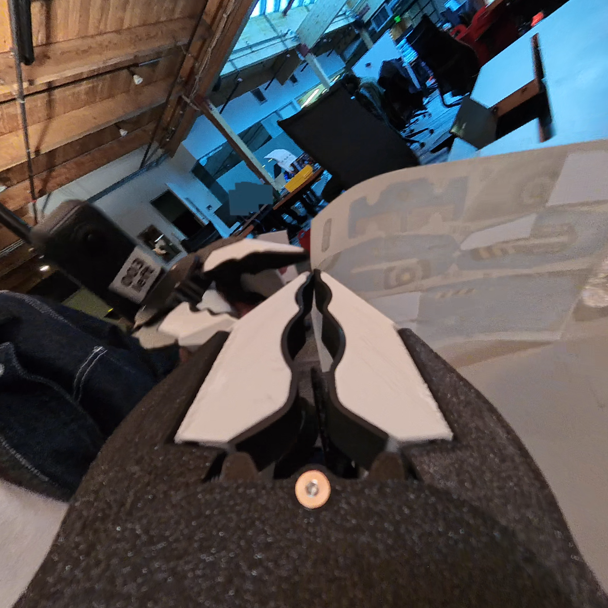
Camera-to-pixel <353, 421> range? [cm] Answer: 6.7
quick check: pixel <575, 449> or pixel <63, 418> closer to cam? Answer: pixel <575, 449>
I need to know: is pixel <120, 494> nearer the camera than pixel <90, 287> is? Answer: Yes.
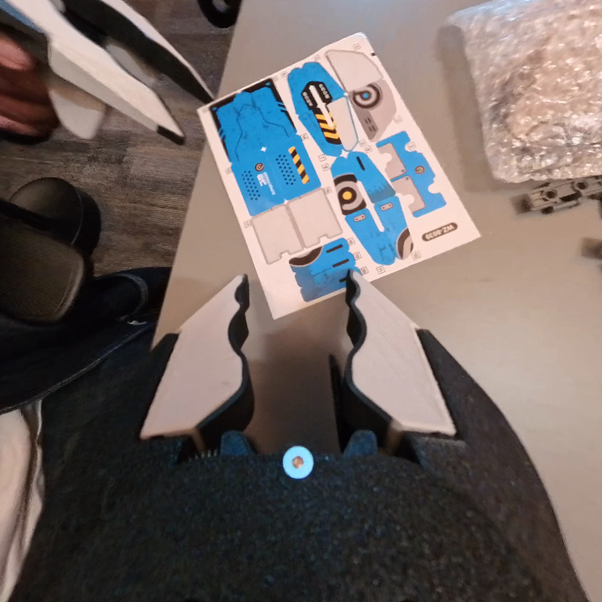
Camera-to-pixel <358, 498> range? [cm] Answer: 4.6
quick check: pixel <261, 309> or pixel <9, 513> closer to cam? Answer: pixel <261, 309>
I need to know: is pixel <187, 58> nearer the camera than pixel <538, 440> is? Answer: No.
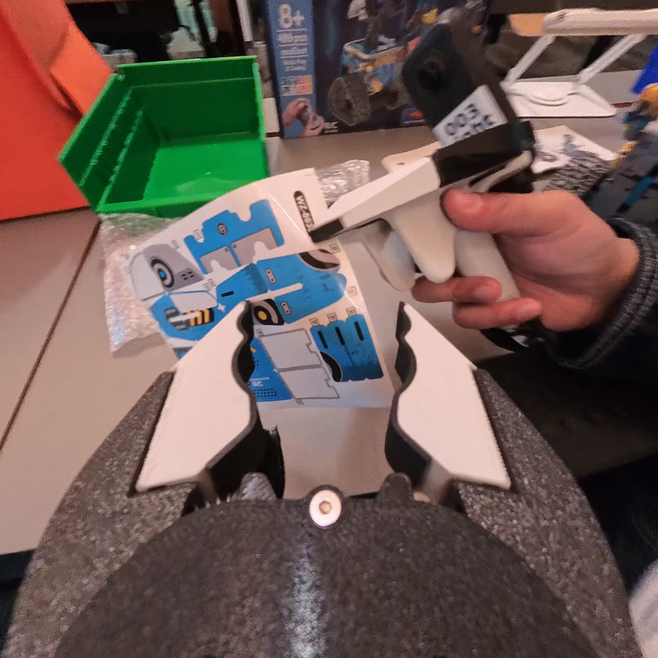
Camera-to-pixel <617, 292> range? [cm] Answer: 18.1
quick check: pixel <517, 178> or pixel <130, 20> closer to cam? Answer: pixel <517, 178>
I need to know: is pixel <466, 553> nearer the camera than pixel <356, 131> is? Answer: Yes.
